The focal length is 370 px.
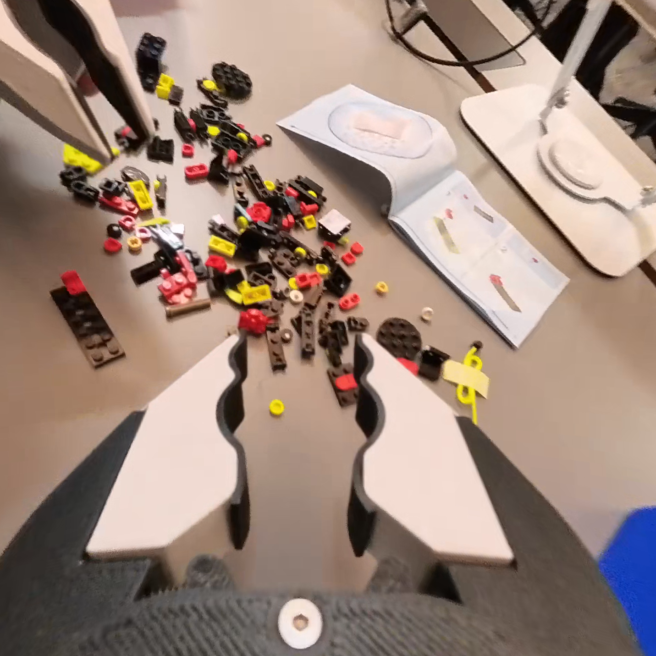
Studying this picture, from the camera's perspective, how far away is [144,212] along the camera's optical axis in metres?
0.229

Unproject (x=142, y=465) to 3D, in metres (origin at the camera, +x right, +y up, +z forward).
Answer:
(-0.039, -0.029, 0.072)

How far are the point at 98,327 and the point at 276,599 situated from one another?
18.0 cm

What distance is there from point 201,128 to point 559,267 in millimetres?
309

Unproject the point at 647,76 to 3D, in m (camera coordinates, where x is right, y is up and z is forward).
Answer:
(2.012, 1.563, 2.719)

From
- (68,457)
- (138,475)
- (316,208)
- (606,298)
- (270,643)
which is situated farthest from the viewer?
(606,298)

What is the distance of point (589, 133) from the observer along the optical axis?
45.8 centimetres

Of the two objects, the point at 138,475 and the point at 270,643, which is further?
the point at 138,475

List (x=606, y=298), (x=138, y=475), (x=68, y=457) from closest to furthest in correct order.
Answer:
1. (x=138, y=475)
2. (x=68, y=457)
3. (x=606, y=298)

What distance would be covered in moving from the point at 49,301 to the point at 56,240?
1.54 inches

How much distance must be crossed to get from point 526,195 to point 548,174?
0.045 meters

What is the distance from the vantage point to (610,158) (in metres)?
0.450

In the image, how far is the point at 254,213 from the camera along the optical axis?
250 millimetres

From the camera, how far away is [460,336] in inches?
10.62

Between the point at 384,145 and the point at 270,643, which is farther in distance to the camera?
the point at 384,145

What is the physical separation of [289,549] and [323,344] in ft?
0.376

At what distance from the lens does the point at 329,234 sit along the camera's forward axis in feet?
0.857

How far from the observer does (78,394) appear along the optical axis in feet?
0.555

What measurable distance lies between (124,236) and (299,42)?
0.265 m

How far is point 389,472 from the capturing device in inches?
2.94

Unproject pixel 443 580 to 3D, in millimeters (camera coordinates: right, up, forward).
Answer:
(19, -44, 60)

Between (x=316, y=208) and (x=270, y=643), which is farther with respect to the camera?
(x=316, y=208)

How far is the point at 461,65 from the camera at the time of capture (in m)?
0.417
